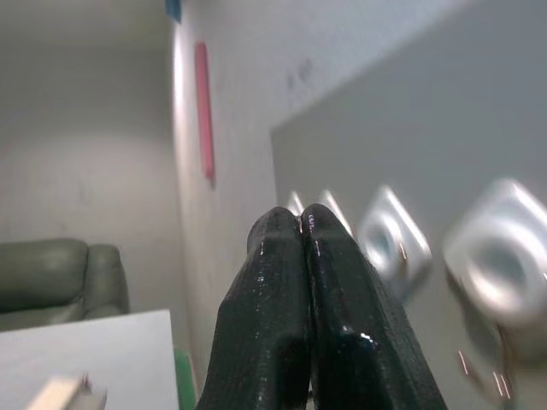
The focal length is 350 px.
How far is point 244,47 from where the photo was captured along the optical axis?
17.12 inches

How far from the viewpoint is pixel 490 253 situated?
116 mm

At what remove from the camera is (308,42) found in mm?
264

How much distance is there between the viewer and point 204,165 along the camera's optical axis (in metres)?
0.748

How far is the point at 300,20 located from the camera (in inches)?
10.78

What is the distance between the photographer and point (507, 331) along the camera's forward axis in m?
0.115

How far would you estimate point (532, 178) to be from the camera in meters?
0.109

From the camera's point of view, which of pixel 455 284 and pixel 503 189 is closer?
pixel 503 189

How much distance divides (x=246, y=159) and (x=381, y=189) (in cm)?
29.4

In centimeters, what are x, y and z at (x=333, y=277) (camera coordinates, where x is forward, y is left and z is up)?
(6.5, -1.2, -1.4)

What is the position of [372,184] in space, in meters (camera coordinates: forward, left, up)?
(0.189, -0.054, 0.009)

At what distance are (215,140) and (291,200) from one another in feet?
1.327

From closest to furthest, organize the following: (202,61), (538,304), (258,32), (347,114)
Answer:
(538,304) → (347,114) → (258,32) → (202,61)

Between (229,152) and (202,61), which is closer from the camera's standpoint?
(229,152)

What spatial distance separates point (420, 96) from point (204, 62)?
0.667m

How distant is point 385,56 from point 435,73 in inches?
1.51

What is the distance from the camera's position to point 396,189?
6.70 inches

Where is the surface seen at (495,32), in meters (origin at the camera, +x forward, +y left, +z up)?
(0.117, -0.075, 0.057)

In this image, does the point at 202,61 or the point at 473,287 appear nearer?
the point at 473,287

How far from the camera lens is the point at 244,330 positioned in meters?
0.057

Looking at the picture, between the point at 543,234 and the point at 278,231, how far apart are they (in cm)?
8.3

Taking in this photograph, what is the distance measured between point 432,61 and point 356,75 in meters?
0.060

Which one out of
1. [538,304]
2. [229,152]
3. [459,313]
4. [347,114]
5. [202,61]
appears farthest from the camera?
[202,61]
